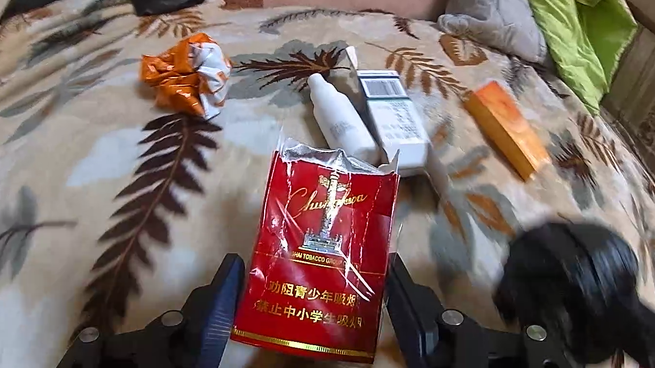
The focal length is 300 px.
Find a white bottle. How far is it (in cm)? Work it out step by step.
Location: (339, 118)
Opposite edges: (322, 133), (356, 112)
Size in the image = √((356 - 322)² + (133 - 112)²) = 40 px
Physical size ≈ 2.8 cm
Depth = focal length × physical size / size in the image = 300 × 2.8 / 40 = 21.0 cm
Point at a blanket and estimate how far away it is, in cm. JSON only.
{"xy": [71, 199], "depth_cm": 14.0}
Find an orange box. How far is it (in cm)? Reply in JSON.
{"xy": [506, 129], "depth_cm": 23.2}
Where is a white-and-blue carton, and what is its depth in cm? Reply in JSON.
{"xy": [394, 118], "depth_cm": 19.4}
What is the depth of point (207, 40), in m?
0.203
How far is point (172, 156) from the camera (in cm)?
18.6
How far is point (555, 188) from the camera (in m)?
0.233
